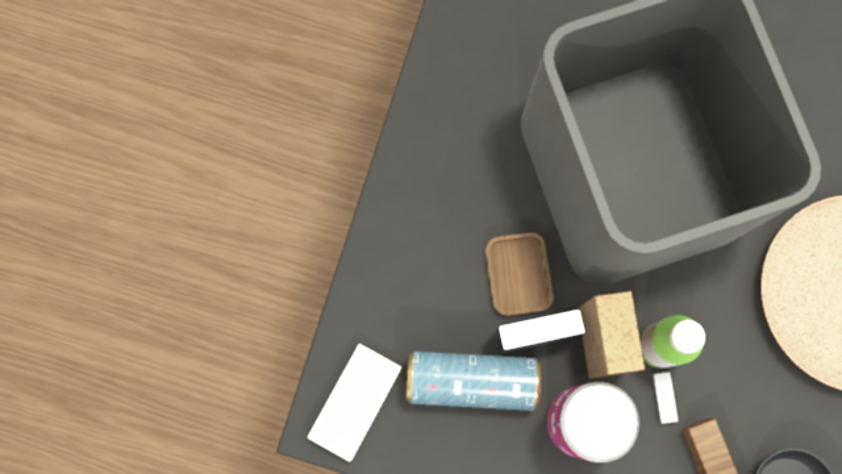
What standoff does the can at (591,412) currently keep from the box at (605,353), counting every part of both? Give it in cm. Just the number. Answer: 0.8
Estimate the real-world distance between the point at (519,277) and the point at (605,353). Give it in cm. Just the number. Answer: 15.3
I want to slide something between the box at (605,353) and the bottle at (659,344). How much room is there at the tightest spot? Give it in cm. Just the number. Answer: 2.1
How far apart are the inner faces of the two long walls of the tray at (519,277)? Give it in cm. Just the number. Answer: 5.6
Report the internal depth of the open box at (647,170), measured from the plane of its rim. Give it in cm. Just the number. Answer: 19.8
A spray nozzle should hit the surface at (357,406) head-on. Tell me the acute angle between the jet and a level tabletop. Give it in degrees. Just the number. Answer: 90
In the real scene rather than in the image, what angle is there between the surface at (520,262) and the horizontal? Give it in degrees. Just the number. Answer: 0
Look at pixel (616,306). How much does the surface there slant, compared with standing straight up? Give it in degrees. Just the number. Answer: 90
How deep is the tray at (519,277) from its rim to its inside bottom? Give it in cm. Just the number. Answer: 0.8
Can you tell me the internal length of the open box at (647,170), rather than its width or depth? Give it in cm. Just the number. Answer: 20.5
